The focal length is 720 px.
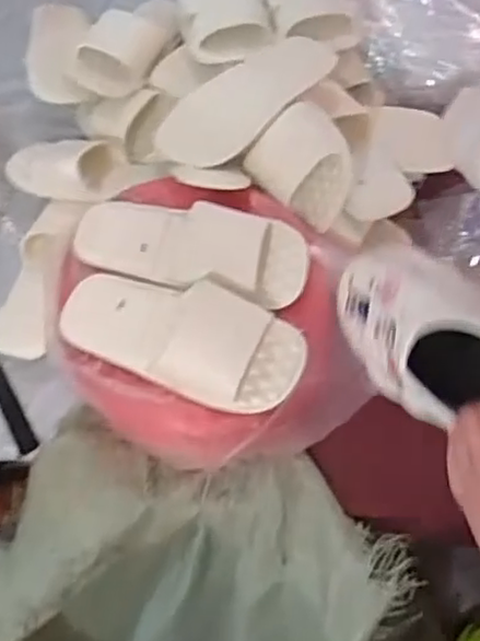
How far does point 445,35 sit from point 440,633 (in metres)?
0.982

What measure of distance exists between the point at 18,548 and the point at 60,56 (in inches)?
23.96

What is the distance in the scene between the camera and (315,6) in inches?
37.27

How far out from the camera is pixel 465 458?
1.513ft

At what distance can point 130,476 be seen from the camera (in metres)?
0.775

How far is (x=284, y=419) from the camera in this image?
2.199 ft

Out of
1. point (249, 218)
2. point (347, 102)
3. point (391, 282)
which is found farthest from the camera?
point (347, 102)

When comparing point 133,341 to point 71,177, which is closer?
point 133,341

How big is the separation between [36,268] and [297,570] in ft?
1.505

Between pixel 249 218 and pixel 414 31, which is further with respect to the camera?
pixel 414 31

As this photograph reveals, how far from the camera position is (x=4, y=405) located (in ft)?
2.668

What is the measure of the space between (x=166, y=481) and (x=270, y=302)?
9.06 inches

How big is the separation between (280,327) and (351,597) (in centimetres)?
27.2

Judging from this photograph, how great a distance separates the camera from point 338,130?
80.1cm

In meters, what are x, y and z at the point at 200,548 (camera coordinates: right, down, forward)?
(-0.045, 0.261, 0.850)

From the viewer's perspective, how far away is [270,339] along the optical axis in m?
0.680

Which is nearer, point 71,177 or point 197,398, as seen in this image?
point 197,398

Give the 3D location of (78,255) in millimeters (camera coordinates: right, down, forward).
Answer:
(-165, -67, 739)

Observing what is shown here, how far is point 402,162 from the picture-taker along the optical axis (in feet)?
2.716

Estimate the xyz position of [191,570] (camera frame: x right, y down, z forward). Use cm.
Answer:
(-5.5, 28.8, 85.7)

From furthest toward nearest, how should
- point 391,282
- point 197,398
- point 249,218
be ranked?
point 249,218
point 197,398
point 391,282

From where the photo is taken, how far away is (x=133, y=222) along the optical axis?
2.469 feet

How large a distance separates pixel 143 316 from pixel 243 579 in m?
0.306
